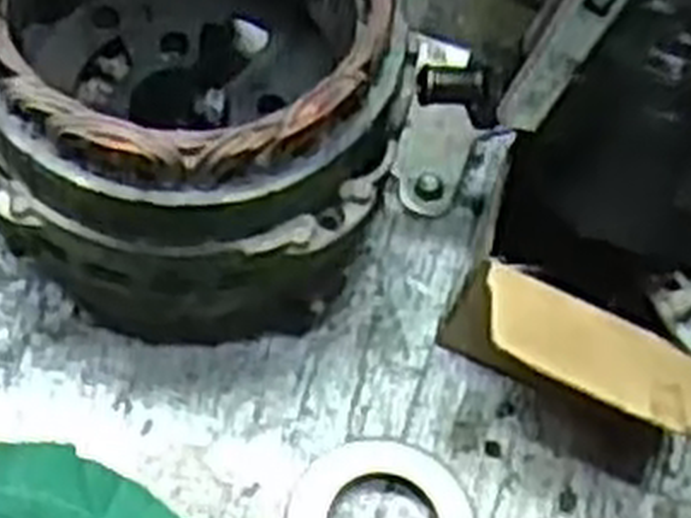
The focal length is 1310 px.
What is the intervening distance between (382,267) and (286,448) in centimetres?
7.4

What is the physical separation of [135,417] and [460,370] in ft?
0.361

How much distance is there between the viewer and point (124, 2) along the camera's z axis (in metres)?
0.433

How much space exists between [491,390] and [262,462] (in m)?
0.082

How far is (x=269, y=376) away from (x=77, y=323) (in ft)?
0.218

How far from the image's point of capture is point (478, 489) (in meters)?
0.430

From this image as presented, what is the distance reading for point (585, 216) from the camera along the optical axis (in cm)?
38.1

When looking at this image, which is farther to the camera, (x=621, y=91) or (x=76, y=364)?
(x=76, y=364)

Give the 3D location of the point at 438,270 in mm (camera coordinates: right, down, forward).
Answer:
(32, 4, 461)

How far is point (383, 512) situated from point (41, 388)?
117mm

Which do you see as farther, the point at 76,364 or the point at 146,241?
the point at 76,364

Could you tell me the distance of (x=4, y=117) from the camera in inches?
13.52

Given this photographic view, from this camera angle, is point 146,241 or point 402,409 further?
point 402,409

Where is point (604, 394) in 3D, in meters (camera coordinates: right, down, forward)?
(0.071, 0.037, 0.378)

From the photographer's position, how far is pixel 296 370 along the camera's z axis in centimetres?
44.0

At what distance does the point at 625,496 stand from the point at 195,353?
0.479ft

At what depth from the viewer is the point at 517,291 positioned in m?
0.389

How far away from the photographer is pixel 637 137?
1.202 ft

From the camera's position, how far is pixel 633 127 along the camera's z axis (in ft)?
1.199

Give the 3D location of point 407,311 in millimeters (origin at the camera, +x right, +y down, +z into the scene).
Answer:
(21, 18, 455)

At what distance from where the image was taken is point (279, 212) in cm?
36.4
